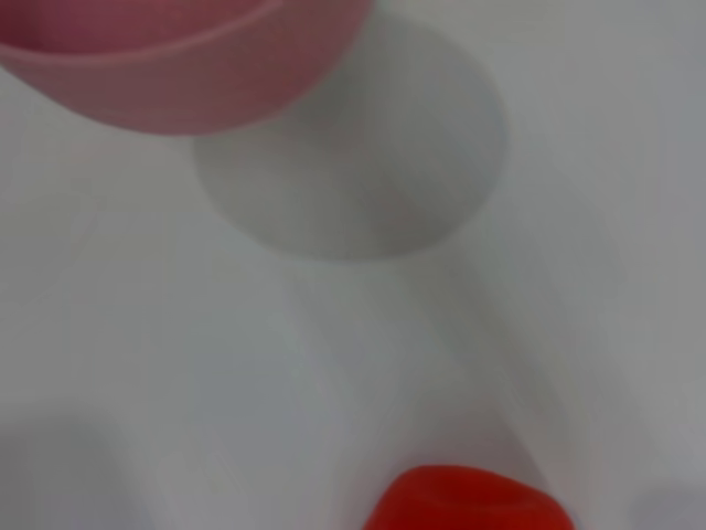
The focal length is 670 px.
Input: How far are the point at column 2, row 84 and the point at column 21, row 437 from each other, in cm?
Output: Between the point at column 2, row 84 and the point at column 21, row 437, the distance is 19.5 centimeters.
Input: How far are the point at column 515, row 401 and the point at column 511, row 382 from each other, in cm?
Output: Between the point at column 515, row 401 and the point at column 511, row 382, the distance is 0.8 centimeters.
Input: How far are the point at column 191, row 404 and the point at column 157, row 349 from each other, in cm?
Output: Between the point at column 191, row 404 and the point at column 157, row 349, the distance is 3.1 centimeters.
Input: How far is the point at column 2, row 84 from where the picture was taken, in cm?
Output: The range from the camera to the point at column 2, row 84 is 36.6 centimeters.
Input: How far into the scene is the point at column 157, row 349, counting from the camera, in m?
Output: Seen from the camera, the point at column 157, row 349 lies at a depth of 0.303 meters.
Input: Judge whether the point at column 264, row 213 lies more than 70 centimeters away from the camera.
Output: No.
